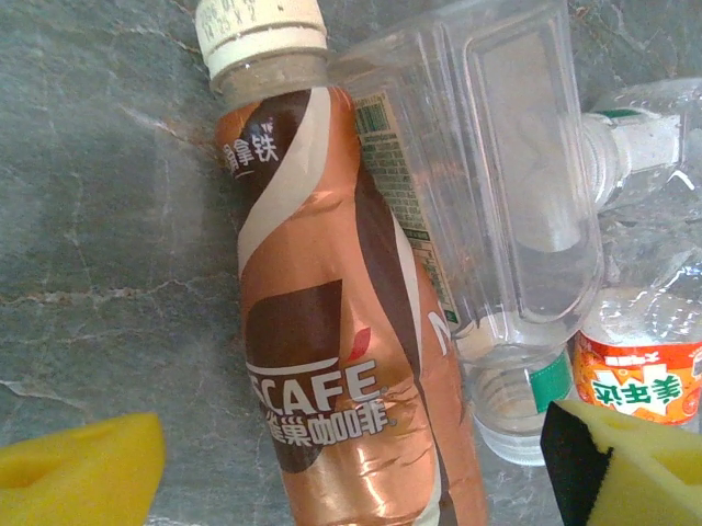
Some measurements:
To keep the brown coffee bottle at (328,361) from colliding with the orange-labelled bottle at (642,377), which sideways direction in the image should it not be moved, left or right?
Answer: right
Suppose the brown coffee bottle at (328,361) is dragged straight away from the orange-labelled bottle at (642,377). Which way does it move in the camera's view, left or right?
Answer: left
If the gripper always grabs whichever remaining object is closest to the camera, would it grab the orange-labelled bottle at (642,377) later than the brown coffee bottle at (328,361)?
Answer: yes
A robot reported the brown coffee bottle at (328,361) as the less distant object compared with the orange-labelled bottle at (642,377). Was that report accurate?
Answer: yes
